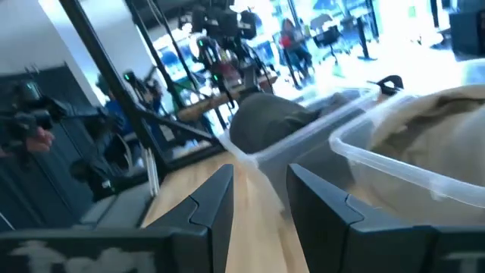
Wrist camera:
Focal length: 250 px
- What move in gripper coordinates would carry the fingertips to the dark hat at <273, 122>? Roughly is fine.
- It's 4cm right, 8cm down and 33cm forward.
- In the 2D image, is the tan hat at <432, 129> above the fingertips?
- Yes.
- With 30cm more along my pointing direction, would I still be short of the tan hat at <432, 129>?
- No.
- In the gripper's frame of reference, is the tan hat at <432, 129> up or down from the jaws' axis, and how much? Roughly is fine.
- Go 3cm down.
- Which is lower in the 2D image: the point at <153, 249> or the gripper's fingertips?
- The point at <153, 249> is lower in the 2D image.
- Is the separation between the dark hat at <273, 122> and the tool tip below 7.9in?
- No.
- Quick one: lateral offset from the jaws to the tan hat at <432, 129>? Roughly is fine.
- For the tan hat at <432, 129>: 20cm right.
